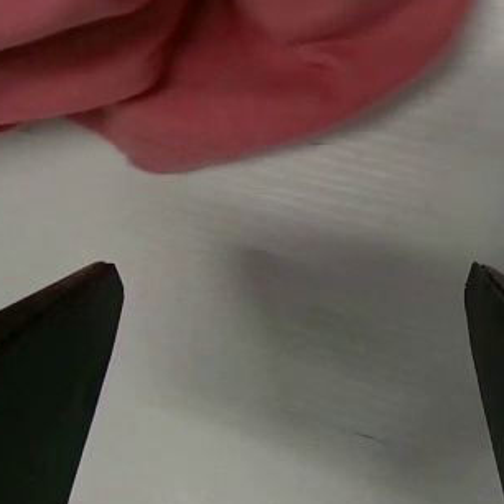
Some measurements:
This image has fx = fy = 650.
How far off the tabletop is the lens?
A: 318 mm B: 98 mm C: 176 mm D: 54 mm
C
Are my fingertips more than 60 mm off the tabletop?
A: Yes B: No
B
